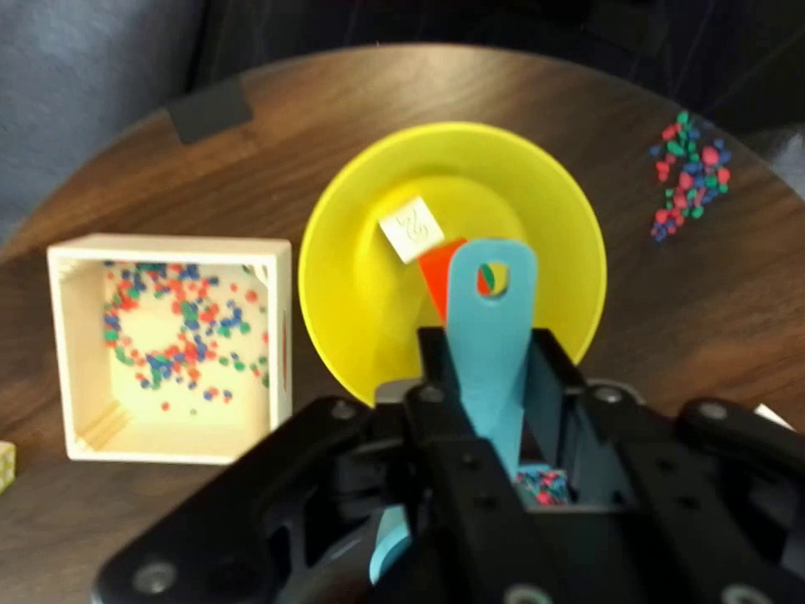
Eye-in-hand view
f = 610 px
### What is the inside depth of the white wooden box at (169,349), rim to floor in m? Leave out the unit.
0.058

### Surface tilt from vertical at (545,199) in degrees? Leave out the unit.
40

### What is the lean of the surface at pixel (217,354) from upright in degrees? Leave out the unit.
89

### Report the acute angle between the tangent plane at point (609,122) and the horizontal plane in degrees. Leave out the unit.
0

